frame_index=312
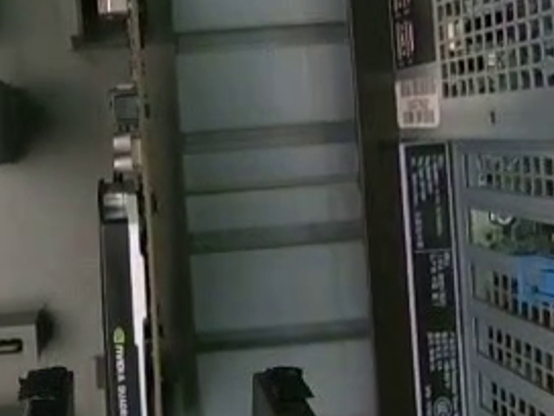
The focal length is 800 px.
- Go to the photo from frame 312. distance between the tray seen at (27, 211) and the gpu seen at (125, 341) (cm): 9
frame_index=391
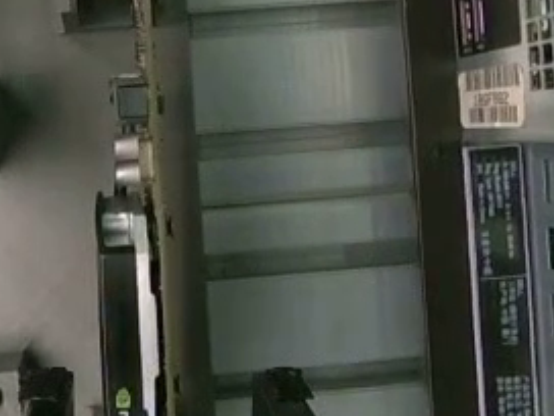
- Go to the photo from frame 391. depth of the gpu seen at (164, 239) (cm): 18
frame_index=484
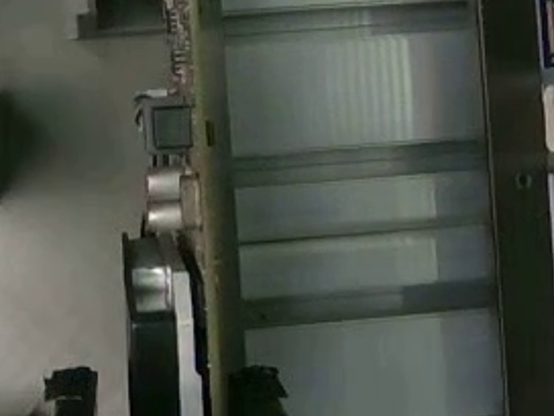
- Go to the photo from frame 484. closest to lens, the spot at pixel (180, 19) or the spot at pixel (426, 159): spot at pixel (180, 19)
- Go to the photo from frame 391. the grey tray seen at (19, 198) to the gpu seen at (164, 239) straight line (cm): 9
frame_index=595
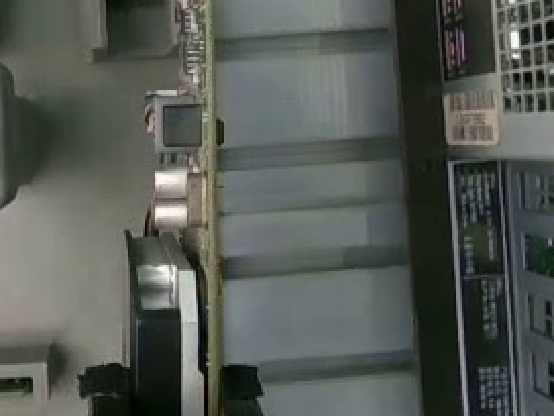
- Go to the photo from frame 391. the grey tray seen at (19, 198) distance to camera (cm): 25
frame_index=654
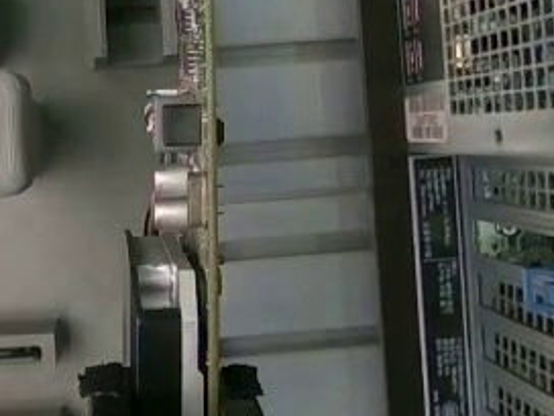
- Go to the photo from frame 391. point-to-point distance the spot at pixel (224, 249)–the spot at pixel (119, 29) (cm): 8
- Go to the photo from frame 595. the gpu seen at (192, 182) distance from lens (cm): 16
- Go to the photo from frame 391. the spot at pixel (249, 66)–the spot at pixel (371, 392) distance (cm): 12
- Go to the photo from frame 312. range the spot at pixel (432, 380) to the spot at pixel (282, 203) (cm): 9
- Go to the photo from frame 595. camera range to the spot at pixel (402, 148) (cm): 29
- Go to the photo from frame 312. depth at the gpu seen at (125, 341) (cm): 24
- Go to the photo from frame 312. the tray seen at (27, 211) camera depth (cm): 30
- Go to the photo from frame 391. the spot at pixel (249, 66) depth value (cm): 26
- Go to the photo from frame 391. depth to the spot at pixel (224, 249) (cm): 27
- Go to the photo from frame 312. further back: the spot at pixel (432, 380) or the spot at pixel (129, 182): spot at pixel (432, 380)
